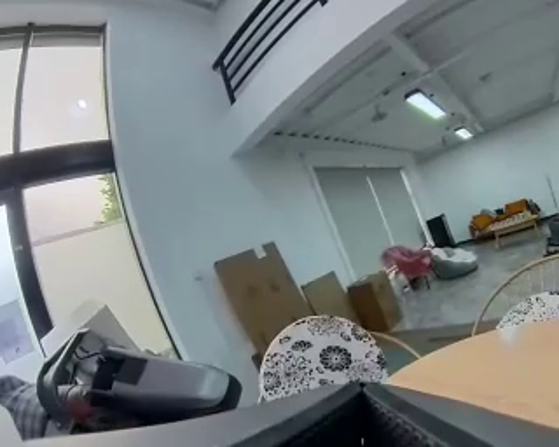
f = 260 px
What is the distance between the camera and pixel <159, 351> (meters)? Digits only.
2.33

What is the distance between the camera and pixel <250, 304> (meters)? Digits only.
2.34

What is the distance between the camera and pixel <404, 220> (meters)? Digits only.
4.70

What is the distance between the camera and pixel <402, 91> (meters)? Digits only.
2.81

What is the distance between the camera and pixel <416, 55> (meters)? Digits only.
2.03

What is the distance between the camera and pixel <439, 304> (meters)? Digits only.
2.80

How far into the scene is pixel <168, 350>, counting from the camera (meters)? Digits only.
2.36

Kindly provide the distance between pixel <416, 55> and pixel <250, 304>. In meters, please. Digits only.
2.73

